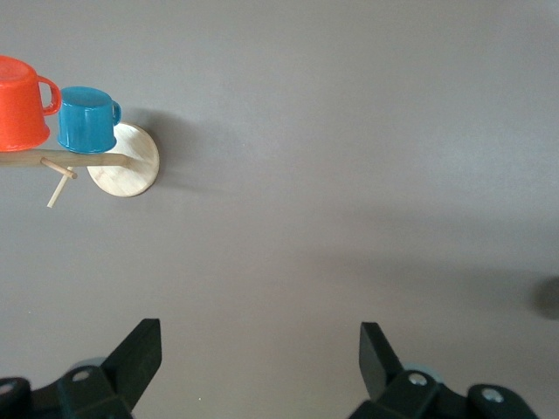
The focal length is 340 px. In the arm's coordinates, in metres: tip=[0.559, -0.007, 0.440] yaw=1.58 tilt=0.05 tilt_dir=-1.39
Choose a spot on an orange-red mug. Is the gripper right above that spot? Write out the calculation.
Orange-red mug: at (20, 102)
Going straight down, the gripper lands at: (289, 223)
Error right in the picture ~ -0.245 m
Error up in the picture ~ 0.156 m
Picture right, in the arm's axes = (cos(yaw), sin(yaw)) = (cos(1.58), sin(1.58)) = (-0.009, 1.000)
Picture up, in the arm's axes = (-sin(yaw), cos(yaw)) = (-1.000, -0.009)
Move = error right * picture right + error up * picture up = -0.245 * (-0.009, 1.000) + 0.156 * (-1.000, -0.009) = (-0.154, -0.246) m
Target = tip + move = (0.559, -0.007) + (-0.154, -0.246) = (0.405, -0.253) m
Distance to move = sqrt((-0.154)**2 + (-0.246)**2) = 0.290 m
Lined up (within 0.02 m)? 0.290 >= 0.02, so no
